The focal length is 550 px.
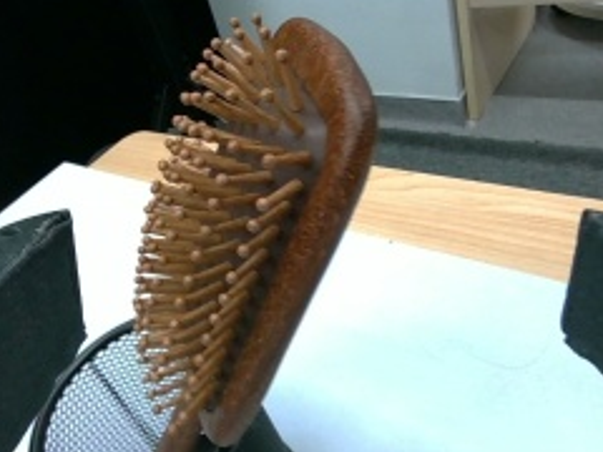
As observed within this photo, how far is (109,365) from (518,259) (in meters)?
0.25

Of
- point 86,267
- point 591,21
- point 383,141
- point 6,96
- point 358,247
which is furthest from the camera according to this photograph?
point 591,21

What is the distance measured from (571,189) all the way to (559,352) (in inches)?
42.40

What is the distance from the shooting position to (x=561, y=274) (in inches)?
13.21

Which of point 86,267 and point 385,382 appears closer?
point 385,382

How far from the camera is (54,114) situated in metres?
1.42

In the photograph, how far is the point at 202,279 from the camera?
0.14 m

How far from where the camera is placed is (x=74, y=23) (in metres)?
1.40

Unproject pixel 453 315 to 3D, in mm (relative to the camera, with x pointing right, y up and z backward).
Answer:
(86, -51, -320)

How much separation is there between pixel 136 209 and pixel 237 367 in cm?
36.4

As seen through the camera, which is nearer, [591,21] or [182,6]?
[182,6]

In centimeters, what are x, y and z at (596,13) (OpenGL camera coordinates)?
(84.6, 61.1, -157.4)

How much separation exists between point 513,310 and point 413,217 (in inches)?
4.60

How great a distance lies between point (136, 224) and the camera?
0.47 metres

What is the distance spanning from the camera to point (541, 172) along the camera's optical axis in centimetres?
130.6

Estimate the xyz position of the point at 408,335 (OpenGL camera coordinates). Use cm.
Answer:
(6.0, -6.2, -31.7)

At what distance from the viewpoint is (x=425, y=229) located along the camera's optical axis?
0.40 meters

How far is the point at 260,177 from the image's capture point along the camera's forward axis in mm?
128

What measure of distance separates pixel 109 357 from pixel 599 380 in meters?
0.23

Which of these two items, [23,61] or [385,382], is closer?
[385,382]

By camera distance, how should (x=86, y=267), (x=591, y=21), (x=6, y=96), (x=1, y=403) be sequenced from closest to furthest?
(x=1, y=403) → (x=86, y=267) → (x=6, y=96) → (x=591, y=21)

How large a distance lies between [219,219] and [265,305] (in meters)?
0.03

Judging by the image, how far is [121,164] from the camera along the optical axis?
1.932 ft
